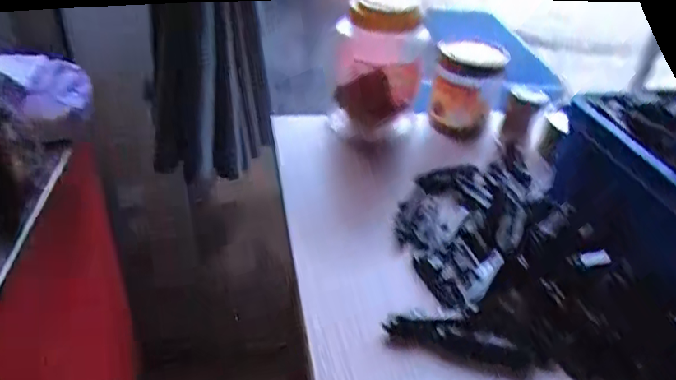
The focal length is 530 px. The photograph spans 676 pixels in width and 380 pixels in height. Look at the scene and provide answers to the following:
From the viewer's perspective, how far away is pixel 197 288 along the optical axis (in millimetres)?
1128

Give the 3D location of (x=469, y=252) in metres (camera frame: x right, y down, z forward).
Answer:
(0.129, 0.061, 0.525)

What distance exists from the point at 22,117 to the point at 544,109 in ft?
2.04

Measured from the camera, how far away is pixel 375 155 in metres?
0.76

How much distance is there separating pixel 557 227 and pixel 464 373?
168 millimetres

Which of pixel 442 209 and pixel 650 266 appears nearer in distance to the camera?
pixel 650 266

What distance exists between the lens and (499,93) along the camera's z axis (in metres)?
0.69

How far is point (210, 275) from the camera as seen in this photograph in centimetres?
113.1

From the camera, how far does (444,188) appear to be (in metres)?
0.59

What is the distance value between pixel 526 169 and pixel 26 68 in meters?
0.64

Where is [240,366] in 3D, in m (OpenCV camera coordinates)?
(-0.203, 0.368, 1.115)

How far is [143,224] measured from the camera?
1.21 metres

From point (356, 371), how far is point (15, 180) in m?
0.46

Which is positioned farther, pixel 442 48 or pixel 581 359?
pixel 442 48

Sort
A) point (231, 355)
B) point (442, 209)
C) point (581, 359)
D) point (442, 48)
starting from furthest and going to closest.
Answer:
point (231, 355)
point (442, 48)
point (442, 209)
point (581, 359)

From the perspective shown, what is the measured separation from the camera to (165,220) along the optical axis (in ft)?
3.70

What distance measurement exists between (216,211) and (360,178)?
37.6cm

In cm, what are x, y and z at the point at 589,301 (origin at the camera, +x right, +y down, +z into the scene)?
(21.8, 9.7, 46.4)

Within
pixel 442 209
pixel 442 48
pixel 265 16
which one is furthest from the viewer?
pixel 265 16

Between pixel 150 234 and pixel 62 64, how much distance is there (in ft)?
2.02

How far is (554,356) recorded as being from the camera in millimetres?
423

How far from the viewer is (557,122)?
691 millimetres
